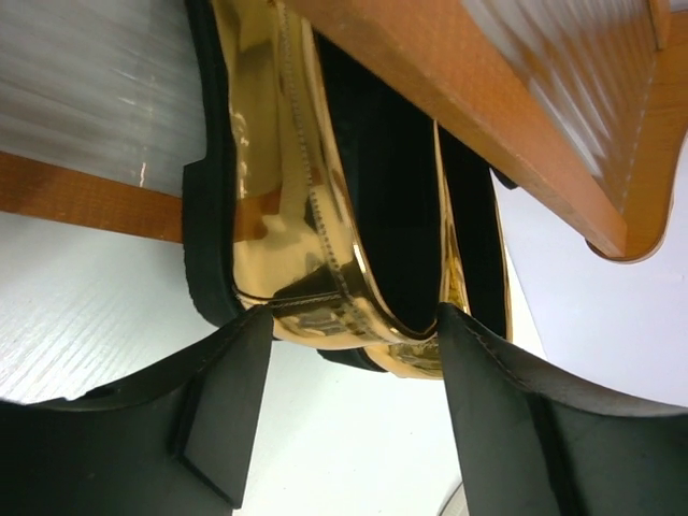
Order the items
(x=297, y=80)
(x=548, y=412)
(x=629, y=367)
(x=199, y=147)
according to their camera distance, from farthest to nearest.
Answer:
(x=629, y=367), (x=199, y=147), (x=297, y=80), (x=548, y=412)

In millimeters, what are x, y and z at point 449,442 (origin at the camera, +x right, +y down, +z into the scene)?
(113, 206, 470)

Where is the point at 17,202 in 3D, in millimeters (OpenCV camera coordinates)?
(-113, -19, 142)

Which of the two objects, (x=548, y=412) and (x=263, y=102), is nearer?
(x=548, y=412)

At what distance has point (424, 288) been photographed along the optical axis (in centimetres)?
16.7

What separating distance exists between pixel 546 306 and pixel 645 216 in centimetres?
36.7

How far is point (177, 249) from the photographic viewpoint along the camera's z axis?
0.681 ft

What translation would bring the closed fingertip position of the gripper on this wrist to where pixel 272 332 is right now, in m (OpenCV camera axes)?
(-0.029, 0.008, 0.003)

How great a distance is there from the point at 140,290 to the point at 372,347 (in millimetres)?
117

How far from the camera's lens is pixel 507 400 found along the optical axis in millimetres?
76

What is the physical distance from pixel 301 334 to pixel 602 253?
19.2 cm

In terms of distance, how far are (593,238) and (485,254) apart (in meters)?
0.058

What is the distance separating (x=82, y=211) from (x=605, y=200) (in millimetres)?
225

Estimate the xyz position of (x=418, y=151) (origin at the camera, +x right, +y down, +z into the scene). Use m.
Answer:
(0.029, -0.045, 0.177)

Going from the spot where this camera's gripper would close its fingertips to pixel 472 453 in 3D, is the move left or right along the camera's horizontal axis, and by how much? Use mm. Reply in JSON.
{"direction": "right", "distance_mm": 29}

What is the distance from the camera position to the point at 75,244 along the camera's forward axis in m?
0.174

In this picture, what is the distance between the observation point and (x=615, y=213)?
21.5 centimetres

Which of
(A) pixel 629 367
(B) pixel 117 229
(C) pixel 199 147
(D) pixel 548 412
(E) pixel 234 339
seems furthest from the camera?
(A) pixel 629 367

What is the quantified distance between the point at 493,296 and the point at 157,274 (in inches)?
6.95

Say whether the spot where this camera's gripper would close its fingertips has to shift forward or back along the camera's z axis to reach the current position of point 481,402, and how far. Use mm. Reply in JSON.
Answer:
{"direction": "back", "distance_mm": 56}

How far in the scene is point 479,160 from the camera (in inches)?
9.83

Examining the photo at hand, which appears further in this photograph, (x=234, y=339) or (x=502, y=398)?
(x=234, y=339)

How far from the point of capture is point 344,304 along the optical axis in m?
0.137

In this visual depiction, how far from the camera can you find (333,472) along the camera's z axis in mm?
323

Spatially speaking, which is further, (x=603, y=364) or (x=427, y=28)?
(x=603, y=364)

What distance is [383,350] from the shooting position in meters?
0.217

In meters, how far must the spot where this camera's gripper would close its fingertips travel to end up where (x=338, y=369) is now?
0.174
